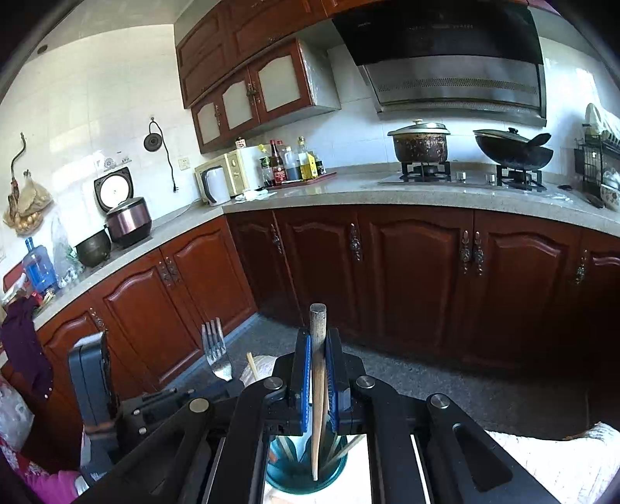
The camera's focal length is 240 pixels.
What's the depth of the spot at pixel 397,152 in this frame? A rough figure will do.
80 cm

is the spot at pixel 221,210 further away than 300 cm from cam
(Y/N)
N

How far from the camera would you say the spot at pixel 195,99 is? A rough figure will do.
121 cm

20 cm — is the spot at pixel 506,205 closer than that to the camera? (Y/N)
N

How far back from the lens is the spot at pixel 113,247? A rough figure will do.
100 cm

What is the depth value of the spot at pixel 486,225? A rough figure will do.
55 cm

